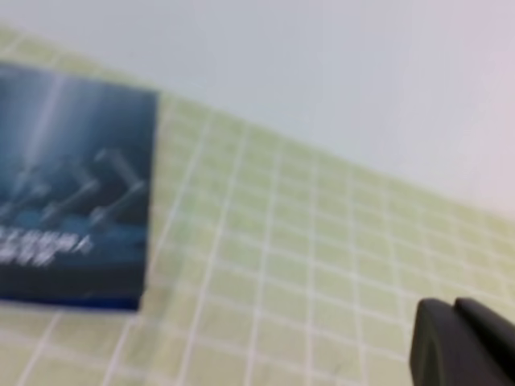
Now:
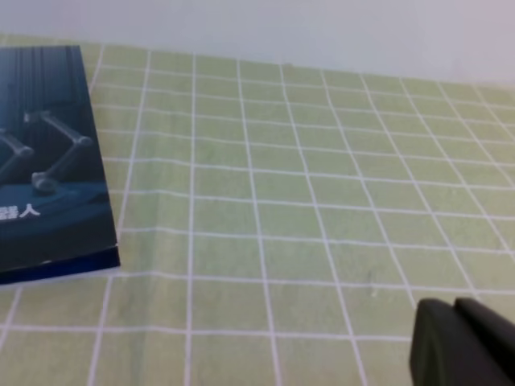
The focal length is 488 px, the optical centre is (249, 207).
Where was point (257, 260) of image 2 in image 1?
[249, 333]
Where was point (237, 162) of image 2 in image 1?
[256, 236]
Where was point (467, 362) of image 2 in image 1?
on the gripper
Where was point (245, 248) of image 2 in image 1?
[243, 320]
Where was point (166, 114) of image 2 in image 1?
[210, 176]
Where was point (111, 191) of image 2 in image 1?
[149, 240]
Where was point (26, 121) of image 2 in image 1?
[97, 158]
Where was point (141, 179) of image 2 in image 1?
[175, 234]
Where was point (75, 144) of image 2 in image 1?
[131, 189]
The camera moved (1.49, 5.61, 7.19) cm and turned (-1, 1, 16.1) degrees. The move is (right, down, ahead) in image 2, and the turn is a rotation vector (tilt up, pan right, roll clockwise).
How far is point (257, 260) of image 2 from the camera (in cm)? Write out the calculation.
Match in image 1: (249, 333)
Lens distortion: small
Corrected for the turn = (249, 333) rotated by (1, -1, -16.1) degrees = (274, 320)
Parallax in y = 320 − 260 = 60 px
Pixels from centre = 320 − 207 = 113 px
Depth = (focal length × move down − pixels from centre × move ahead) ÷ parallax = (488 × 5.61 − 113 × 7.19) ÷ 60 = (2737.68 − 812.47) ÷ 60 = 1925.21 ÷ 60 = 32.1 cm
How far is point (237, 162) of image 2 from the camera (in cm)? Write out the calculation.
Match in image 1: (256, 236)
Lens distortion: small
Corrected for the turn = (256, 236) rotated by (1, -1, -16.1) degrees = (254, 226)
Parallax in y = 226 − 162 = 64 px
Pixels from centre = 226 − 207 = 19 px
Depth = (focal length × move down − pixels from centre × move ahead) ÷ parallax = (488 × 5.61 − 19 × 7.19) ÷ 64 = (2737.68 − 136.61) ÷ 64 = 2601.07 ÷ 64 = 40.6 cm
